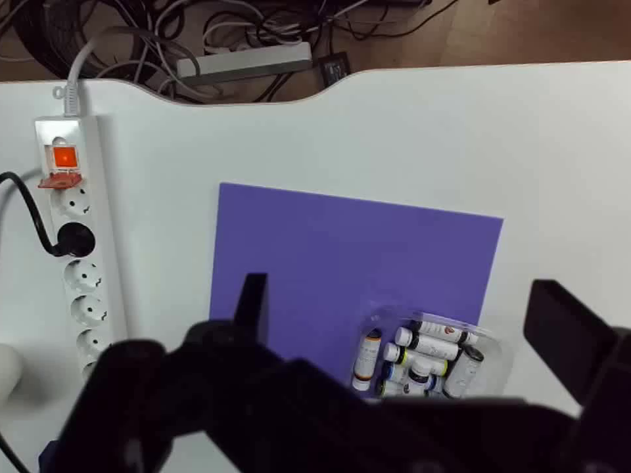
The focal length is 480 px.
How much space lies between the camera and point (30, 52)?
3.907 ft

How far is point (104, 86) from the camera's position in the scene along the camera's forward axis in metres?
0.499

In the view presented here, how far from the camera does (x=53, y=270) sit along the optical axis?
22.18 inches

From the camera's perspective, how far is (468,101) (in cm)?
52.0

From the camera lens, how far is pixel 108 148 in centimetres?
52.0

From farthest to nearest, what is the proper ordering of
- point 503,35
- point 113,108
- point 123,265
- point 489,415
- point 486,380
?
point 503,35 > point 486,380 > point 123,265 > point 113,108 > point 489,415

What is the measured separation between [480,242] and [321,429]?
0.531 meters

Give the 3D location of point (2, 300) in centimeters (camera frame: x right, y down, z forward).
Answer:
(-37.5, 7.7, 57.4)

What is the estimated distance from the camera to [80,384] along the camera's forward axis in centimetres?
61.5

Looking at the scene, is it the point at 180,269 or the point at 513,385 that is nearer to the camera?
the point at 180,269

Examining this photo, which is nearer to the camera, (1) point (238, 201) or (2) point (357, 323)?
(1) point (238, 201)

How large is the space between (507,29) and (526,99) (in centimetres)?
94.1

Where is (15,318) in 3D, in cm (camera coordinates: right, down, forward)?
(-36.5, 10.0, 58.2)

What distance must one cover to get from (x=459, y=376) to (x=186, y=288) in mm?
338

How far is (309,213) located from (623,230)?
0.373 m

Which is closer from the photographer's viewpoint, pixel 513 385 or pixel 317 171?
pixel 317 171

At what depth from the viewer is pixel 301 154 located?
0.529 m

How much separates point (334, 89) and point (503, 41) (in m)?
1.024

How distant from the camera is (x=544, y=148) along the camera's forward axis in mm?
540

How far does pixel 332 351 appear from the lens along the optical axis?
61.2 cm

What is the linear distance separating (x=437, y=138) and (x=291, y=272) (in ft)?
0.740

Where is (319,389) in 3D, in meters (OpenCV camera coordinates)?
(0.001, 0.029, 0.090)

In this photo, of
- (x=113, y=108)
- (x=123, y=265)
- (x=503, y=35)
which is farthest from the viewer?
(x=503, y=35)
